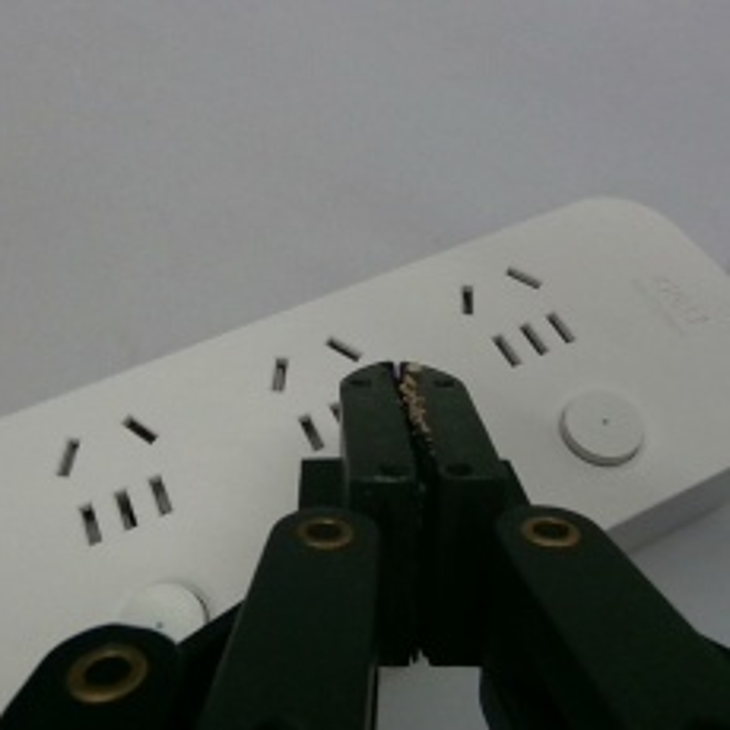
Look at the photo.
I want to know how far the round white switch button seen at 598,430 is from the camera. (in millimeters) Return JSON.
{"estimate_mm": 122}
Can the hand, opened 30 millimetres, get around the round white switch button seen at 598,430? Return JSON.
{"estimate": true}
How far is the long white plastic power strip seen at 271,477 from where the picture was taken, in millimeters? Return JSON.
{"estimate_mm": 120}
